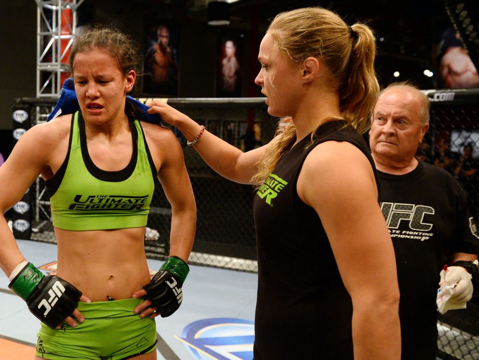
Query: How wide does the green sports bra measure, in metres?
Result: 0.36 metres
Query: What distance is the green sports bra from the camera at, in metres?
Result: 2.32 metres
